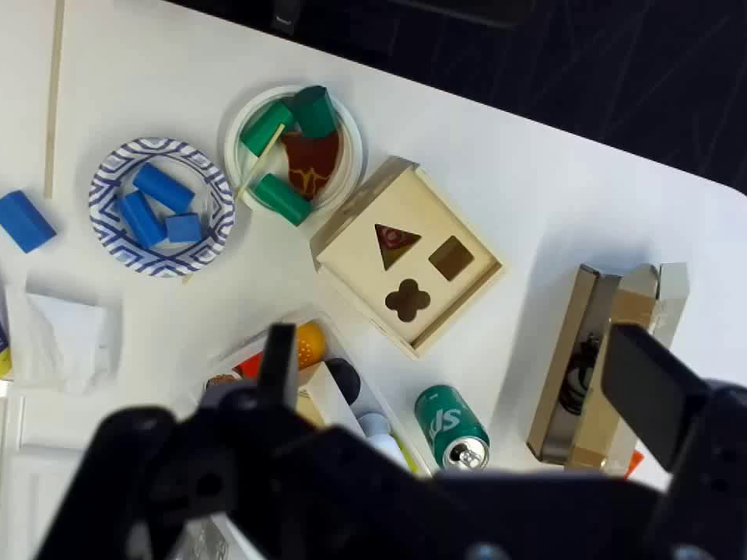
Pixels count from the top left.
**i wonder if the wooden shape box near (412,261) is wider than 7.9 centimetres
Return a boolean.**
true

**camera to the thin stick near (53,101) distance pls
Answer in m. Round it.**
I'd say 0.61 metres.

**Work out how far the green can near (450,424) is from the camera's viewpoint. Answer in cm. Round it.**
69 centimetres from the camera.

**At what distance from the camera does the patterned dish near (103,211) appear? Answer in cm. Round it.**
About 62 centimetres from the camera.

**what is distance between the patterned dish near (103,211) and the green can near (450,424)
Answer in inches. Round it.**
My estimate is 18 inches.

